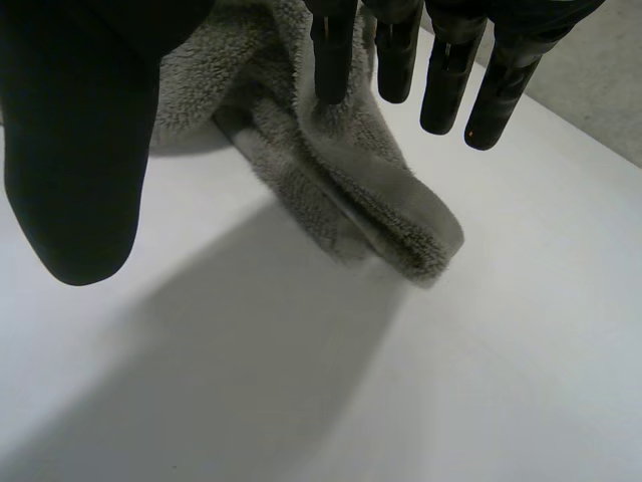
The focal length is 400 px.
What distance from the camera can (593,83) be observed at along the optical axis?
57.0 centimetres

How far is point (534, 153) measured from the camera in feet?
1.668

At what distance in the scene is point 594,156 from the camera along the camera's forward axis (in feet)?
1.828

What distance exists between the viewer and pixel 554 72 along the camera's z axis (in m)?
0.588

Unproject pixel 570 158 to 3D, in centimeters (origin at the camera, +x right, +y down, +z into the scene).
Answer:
(34.2, -10.8, 53.0)

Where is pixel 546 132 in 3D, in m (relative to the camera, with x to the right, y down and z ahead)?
(0.324, -0.150, 0.555)

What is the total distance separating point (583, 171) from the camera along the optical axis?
51.7cm

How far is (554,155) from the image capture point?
52.2cm

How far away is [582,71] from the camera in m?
0.570

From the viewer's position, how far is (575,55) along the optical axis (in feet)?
1.855

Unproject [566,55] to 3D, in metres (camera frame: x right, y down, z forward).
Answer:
(0.363, -0.266, 0.571)

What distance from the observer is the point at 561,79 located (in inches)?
23.12
